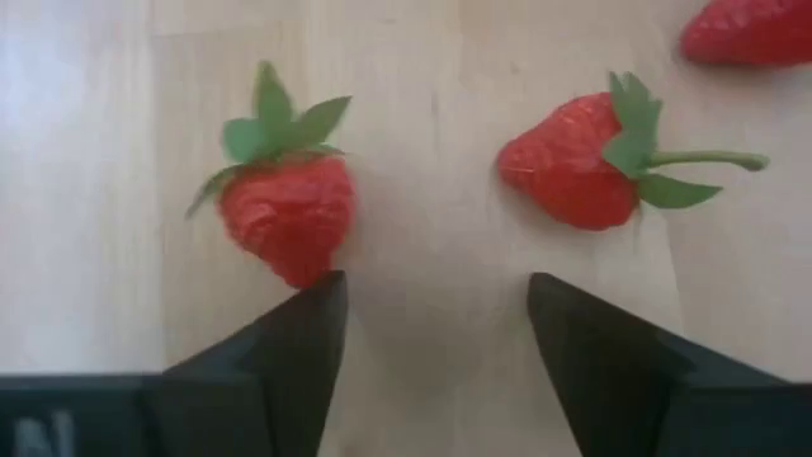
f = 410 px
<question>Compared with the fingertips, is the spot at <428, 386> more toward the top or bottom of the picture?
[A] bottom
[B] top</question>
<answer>A</answer>
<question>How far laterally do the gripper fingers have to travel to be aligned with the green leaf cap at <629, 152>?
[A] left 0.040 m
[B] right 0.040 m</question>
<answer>B</answer>
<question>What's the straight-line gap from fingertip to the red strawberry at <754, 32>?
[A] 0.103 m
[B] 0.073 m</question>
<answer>A</answer>
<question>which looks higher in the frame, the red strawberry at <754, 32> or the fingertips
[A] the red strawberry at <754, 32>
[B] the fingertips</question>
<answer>A</answer>
